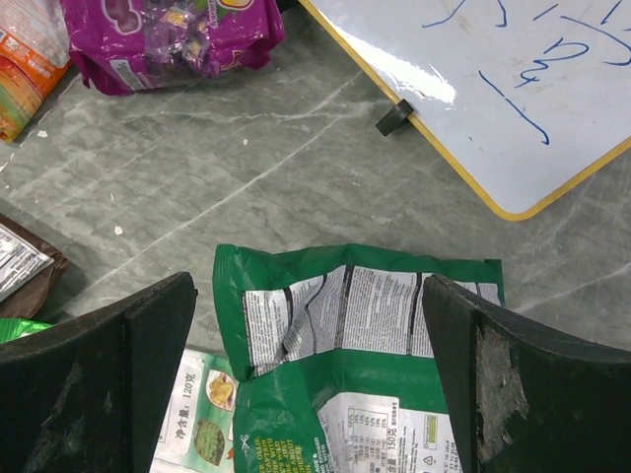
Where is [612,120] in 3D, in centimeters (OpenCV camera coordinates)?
(20.8, -8.1, 27.4)

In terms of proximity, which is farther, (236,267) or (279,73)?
(279,73)

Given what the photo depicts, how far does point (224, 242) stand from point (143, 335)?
223mm

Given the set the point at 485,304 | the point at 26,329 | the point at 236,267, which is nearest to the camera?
the point at 485,304

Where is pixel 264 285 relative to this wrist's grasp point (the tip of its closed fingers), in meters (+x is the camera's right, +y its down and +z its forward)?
(-0.030, 0.012, 0.071)

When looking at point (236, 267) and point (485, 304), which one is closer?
point (485, 304)

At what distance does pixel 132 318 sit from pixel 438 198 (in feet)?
0.936

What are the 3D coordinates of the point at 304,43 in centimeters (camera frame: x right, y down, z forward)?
(-1.7, -17.5, 35.5)

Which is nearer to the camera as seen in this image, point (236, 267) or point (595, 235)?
point (236, 267)

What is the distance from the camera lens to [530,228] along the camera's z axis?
1.101ft

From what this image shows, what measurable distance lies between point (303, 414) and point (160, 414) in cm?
11.7

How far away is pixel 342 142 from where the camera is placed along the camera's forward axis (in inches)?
13.49

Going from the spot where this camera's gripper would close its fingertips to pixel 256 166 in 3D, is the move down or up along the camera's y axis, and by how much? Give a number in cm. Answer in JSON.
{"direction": "up", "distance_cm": 7.6}

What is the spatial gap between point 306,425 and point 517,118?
0.864 ft

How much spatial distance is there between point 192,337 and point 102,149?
0.182 metres

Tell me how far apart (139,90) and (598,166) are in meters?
0.382

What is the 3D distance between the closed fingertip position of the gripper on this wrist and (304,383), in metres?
0.102

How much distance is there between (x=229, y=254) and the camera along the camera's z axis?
0.726 feet

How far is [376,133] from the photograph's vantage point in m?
0.345

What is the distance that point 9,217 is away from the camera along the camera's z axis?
1.066 ft

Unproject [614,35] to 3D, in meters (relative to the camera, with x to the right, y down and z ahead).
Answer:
(0.200, -0.136, 0.264)

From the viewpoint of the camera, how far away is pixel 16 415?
0.206 ft

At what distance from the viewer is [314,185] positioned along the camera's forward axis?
336mm

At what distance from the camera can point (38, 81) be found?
32.3 cm

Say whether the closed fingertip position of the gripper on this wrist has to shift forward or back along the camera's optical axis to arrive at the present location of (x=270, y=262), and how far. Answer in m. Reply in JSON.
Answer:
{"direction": "forward", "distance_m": 0.082}

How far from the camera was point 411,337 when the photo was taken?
274 millimetres

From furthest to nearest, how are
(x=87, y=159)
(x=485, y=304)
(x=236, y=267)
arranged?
(x=87, y=159)
(x=236, y=267)
(x=485, y=304)
